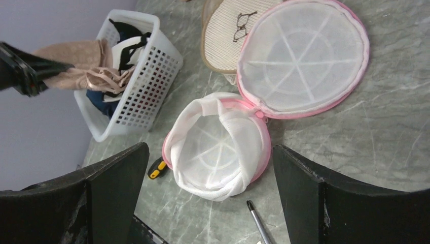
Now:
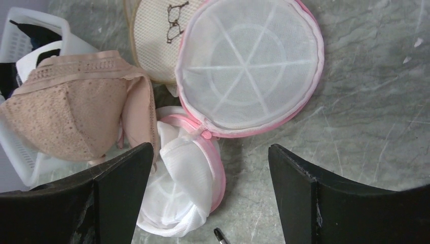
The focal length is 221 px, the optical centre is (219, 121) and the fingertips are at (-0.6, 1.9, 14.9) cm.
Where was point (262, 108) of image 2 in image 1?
[309, 96]
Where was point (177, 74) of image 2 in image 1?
[238, 65]
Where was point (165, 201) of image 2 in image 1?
[208, 172]
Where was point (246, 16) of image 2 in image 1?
[302, 21]
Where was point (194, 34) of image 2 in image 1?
[257, 35]
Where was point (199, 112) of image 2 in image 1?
[255, 96]
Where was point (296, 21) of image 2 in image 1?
[346, 27]
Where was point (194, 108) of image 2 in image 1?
[250, 93]
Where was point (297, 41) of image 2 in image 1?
[346, 43]
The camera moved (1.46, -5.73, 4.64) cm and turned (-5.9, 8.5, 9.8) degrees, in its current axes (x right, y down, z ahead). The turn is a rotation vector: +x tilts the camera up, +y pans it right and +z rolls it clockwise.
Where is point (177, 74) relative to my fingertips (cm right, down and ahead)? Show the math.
Same point in image 1: (238, 65)
Lens distortion: small
Without the rotation = (238, 65) rotated by (5.9, -8.5, -9.8) degrees = (193, 40)
Parallax in y = 40 − 74 = -34 px
Pixels from centre = 40 − 121 = -81 px
Depth = (focal length × move down − pixels from centre × move ahead) ÷ parallax = (221 × (-5.73) − (-81) × 4.64) ÷ (-34) = (-1266.33 − (-375.84)) ÷ (-34) = -890.49 ÷ (-34) = 26.2 cm
Right of the camera = (x − centre x) × depth ÷ focal length = (177 − 219) × 26.2 ÷ 221 = -5.0 cm
Down from the camera = (y − centre y) × depth ÷ focal length = (74 − 121) × 26.2 ÷ 221 = -5.6 cm
From the fingertips = (right, down, depth) − fingertips = (-5.0, -5.6, 26.2) − (-0.6, 1.9, 14.9) = (-4.4, -7.5, 11.3) cm
Between the fingers? no
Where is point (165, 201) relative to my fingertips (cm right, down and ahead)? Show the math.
Same point in image 1: (208, 172)
Lens distortion: small
Without the rotation = (208, 172) rotated by (5.9, -8.5, -9.8) degrees = (182, 153)
Parallax in y = 153 − 201 = -48 px
Pixels from centre = 153 − 121 = 32 px
Depth = (focal length × move down − pixels from centre × move ahead) ÷ parallax = (221 × (-5.73) − 32 × 4.64) ÷ (-48) = (-1266.33 − 148.48) ÷ (-48) = -1414.81 ÷ (-48) = 29.5 cm
Right of the camera = (x − centre x) × depth ÷ focal length = (165 − 219) × 29.5 ÷ 221 = -7.2 cm
Down from the camera = (y − centre y) × depth ÷ focal length = (201 − 121) × 29.5 ÷ 221 = 10.7 cm
From the fingertips = (right, down, depth) − fingertips = (-7.2, 10.7, 29.5) − (-0.6, 1.9, 14.9) = (-6.6, 8.8, 14.6) cm
Between the fingers? no
